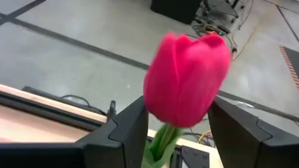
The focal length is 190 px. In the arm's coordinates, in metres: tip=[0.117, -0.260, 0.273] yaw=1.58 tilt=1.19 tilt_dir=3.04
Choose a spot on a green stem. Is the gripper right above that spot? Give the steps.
Green stem: at (165, 138)
Where the gripper would land: (183, 105)
Gap right in the picture ≈ -0.007 m
Gap up in the picture ≈ -0.016 m
Picture right, in the arm's axes = (cos(yaw), sin(yaw)) = (cos(1.58), sin(1.58)) = (-0.009, 1.000)
Picture up, in the arm's axes = (-sin(yaw), cos(yaw)) = (-1.000, -0.009)
Move = gap right × picture right + gap up × picture up = -0.007 × (-0.009, 1.000) + (-0.016) × (-1.000, -0.009) = (0.016, -0.007) m
Goal = tip + move = (0.117, -0.260) + (0.016, -0.007) = (0.133, -0.267) m
Length of the move = √(0.016² + (-0.007)²) = 0.017 m
Lined up (within 0.02 m)? 0.017 < 0.02, so yes
